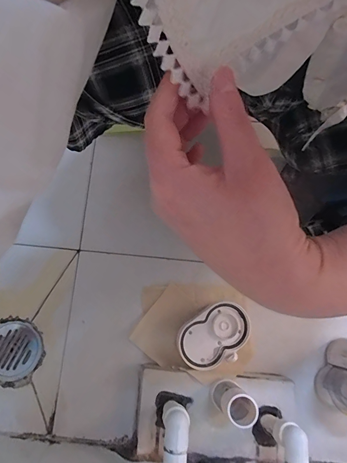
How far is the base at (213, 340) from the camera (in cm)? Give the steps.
Endpoints: (177, 336), (249, 336)
True size ≈ 12.0 cm
Size in pixels = 249 - 177 = 72 px
Focal length ≈ 310 px
Depth = focal length × true size / size in pixels = 310 × 12.0 / 72 = 51.7 cm
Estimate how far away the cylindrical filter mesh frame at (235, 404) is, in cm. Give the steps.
Endpoints: (216, 383), (255, 424)
True size ≈ 7.9 cm
Size in pixels = √((255 - 216)² + (424 - 383)²) = 57 px
Depth = focal length × true size / size in pixels = 310 × 7.9 / 57 = 43.0 cm
